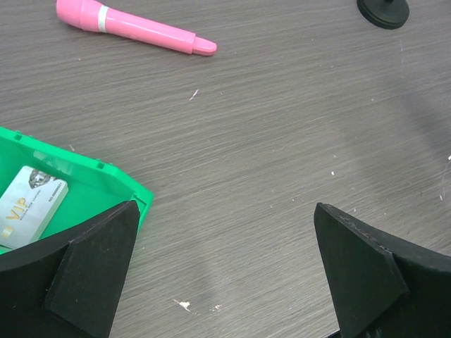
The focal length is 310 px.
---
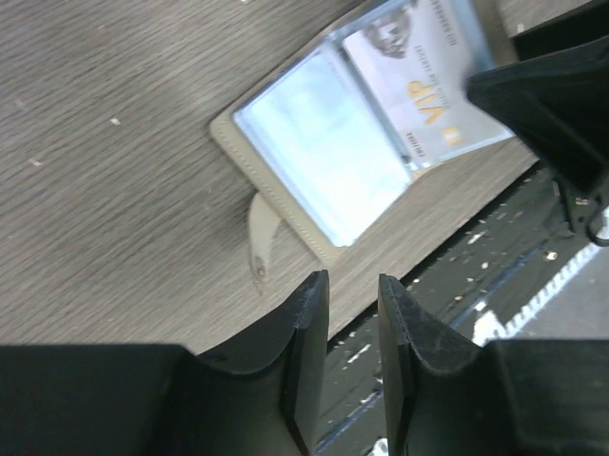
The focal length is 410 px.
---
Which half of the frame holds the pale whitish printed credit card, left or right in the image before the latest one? left
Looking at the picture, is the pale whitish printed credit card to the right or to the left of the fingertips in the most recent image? right
